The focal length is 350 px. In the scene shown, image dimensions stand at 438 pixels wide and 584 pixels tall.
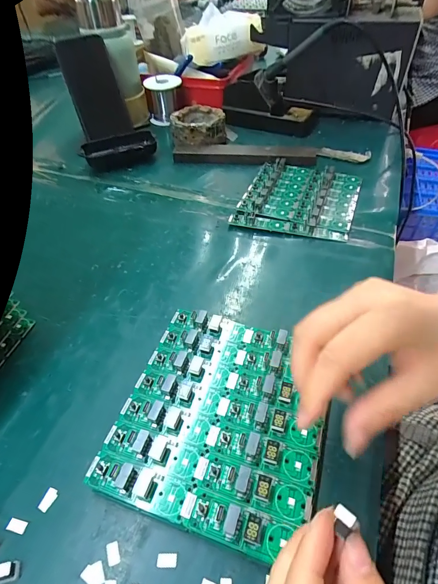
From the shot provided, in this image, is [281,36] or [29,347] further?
[281,36]

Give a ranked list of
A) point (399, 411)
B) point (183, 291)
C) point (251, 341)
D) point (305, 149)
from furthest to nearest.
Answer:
point (305, 149), point (183, 291), point (251, 341), point (399, 411)

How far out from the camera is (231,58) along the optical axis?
0.630m

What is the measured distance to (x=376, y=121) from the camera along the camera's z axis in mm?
586

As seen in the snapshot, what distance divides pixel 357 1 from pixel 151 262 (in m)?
0.520

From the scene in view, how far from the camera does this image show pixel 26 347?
1.020 ft

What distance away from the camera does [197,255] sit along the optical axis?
1.259 ft

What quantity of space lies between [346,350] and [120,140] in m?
0.501

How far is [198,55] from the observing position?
60.7 centimetres

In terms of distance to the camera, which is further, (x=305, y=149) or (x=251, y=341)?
(x=305, y=149)

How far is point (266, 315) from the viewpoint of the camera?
1.072 ft

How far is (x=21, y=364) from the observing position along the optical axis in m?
0.299

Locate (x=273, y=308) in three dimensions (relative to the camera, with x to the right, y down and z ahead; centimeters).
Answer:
(5.2, 1.6, 33.2)

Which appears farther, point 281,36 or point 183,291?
point 281,36

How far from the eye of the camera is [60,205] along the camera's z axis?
1.500 feet

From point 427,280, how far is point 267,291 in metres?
0.745

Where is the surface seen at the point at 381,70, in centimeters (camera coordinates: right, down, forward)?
(25.1, -34.3, 53.7)

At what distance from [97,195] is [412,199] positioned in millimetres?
923

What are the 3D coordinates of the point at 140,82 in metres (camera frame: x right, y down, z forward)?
(-0.132, -0.355, 0.586)

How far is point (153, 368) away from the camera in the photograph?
0.274 metres

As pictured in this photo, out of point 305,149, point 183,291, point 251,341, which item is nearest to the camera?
point 251,341

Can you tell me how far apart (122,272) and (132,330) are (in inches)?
3.16

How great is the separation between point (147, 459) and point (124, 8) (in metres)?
1.405
